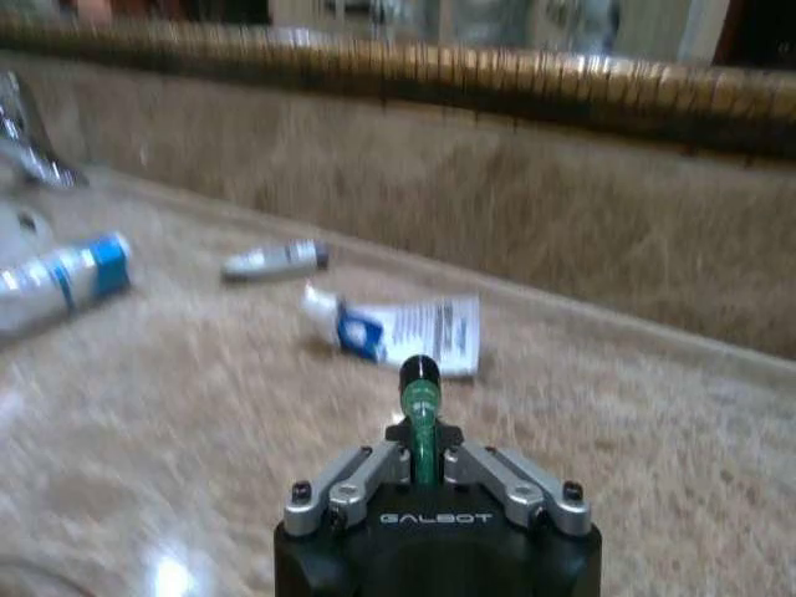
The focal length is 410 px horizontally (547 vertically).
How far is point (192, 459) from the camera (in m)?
0.25
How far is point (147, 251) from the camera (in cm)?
46.6
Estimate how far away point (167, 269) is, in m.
0.44
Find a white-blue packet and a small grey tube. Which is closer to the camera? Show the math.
White-blue packet: at (411, 333), depth ≈ 34.3 cm
Small grey tube: at (275, 260), depth ≈ 43.0 cm
Depths: 34.3 < 43.0
Closer to the camera: white-blue packet
